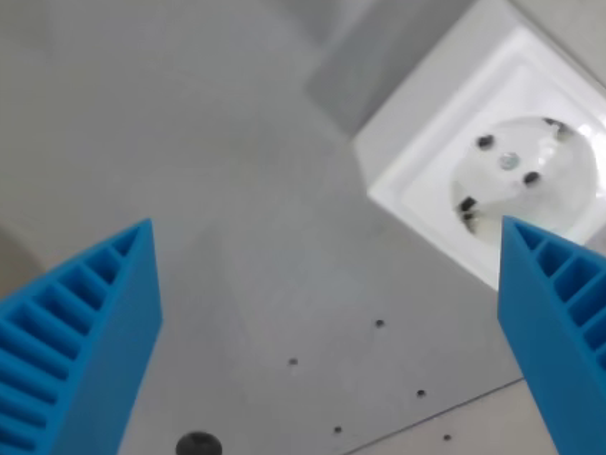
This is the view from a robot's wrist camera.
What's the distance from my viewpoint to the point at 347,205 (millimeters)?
298 millimeters.
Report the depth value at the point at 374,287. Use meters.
0.312 meters.
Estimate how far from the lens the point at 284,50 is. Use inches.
10.8 inches.
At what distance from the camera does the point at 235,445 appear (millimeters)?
343 millimeters.
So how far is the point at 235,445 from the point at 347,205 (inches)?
4.4 inches.
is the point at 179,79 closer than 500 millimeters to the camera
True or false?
True.
